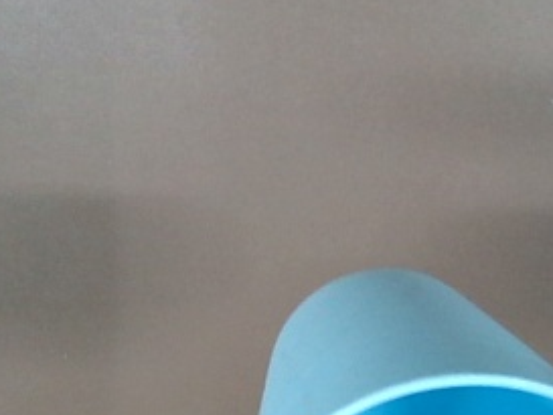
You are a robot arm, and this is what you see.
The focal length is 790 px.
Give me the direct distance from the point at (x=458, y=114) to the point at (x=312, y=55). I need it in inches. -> 2.7 in.
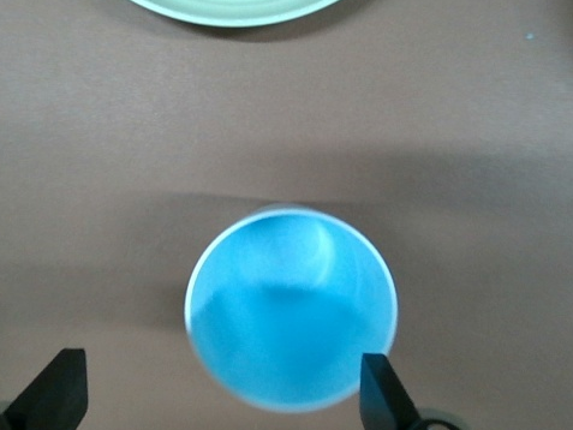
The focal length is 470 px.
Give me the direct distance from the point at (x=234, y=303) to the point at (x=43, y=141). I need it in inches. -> 5.2 in.
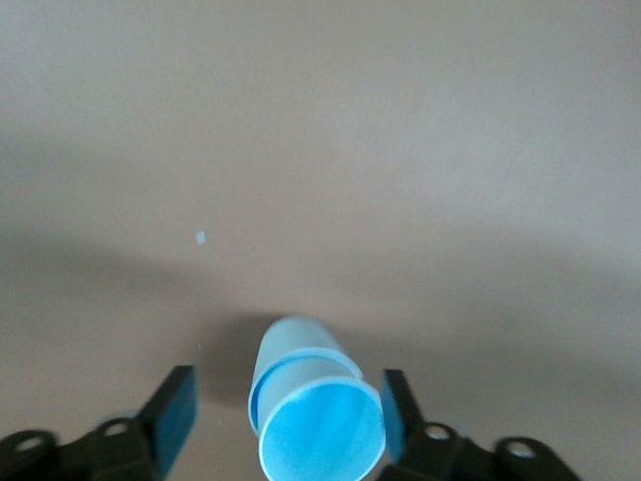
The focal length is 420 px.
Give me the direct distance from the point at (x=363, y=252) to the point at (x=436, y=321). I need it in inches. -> 3.5 in.
